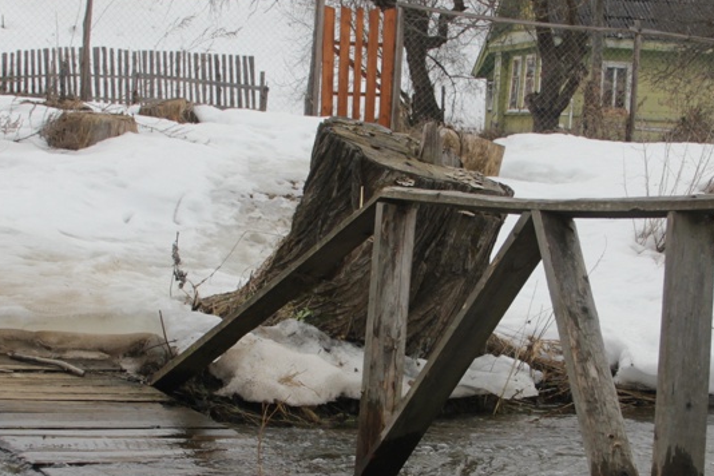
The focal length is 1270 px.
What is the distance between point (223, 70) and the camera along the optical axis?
69.8 ft

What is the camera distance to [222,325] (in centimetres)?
609

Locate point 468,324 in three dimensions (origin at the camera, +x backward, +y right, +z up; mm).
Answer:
(-4300, 380, -294)

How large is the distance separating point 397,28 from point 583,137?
3.57 meters

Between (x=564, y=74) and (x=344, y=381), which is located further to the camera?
(x=564, y=74)

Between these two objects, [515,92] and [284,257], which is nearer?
[284,257]

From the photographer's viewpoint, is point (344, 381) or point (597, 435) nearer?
point (597, 435)

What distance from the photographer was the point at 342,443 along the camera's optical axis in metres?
6.15

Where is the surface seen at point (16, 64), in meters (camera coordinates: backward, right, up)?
(-19.90, -5.21, 2.64)

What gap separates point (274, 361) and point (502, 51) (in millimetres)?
23783

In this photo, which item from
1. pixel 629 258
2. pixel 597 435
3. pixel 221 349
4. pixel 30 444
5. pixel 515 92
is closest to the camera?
pixel 597 435

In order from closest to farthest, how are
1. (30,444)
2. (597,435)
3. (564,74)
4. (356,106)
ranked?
(597,435) < (30,444) < (356,106) < (564,74)

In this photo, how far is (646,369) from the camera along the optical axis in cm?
767

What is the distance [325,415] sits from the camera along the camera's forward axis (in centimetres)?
667

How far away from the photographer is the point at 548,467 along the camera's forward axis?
5.74m

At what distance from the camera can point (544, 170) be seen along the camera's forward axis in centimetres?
1464

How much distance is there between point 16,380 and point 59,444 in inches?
51.2

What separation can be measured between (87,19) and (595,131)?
288 inches

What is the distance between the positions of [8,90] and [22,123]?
4.68 meters

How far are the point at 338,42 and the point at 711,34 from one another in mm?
12799

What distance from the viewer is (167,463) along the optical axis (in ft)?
16.3

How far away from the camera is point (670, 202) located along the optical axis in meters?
3.35

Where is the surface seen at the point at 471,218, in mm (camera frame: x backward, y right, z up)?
(-6460, 583, 96)
